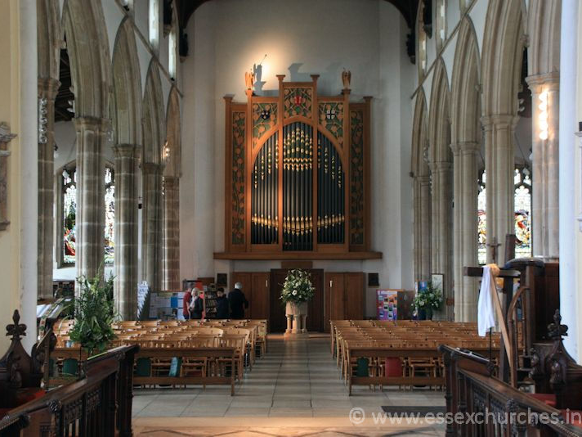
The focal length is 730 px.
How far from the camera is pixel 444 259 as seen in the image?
63.4ft

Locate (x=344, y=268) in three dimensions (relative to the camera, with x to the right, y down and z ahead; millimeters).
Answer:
(1627, 1528, 22203)

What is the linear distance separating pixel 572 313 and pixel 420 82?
49.1 feet

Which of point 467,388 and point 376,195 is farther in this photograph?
point 376,195

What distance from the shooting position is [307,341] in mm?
17645

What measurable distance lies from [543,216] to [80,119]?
8423mm

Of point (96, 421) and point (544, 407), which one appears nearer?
point (544, 407)

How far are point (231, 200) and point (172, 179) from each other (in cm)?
187

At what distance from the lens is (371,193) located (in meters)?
22.2

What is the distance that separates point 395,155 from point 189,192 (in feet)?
20.7

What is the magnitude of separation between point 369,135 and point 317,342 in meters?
7.38

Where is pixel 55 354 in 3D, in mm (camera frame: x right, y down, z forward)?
(-2957, 1713, 9161)

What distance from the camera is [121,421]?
6.33 m

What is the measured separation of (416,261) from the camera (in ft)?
70.3

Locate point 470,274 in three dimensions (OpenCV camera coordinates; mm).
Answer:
(1455, 454, 5935)

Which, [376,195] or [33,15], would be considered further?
[376,195]

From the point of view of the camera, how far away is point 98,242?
1391 centimetres

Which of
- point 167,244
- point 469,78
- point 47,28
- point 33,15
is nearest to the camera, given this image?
point 33,15

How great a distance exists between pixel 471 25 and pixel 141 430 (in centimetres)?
1151

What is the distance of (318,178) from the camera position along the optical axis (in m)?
21.9

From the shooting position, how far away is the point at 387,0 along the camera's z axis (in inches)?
879

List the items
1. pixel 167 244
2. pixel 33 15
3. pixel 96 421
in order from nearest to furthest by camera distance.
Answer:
pixel 96 421, pixel 33 15, pixel 167 244

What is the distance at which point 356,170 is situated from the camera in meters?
22.1
